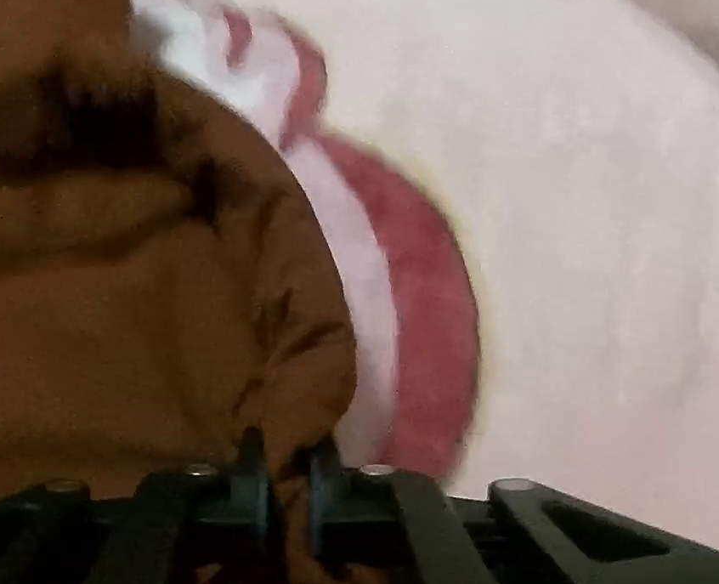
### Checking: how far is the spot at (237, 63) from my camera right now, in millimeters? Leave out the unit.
361

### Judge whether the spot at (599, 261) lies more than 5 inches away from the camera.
Yes

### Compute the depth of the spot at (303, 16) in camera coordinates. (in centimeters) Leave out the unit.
41.0

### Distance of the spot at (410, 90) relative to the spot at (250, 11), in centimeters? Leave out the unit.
16.4

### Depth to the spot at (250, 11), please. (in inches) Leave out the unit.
16.6

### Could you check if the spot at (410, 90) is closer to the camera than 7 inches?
No

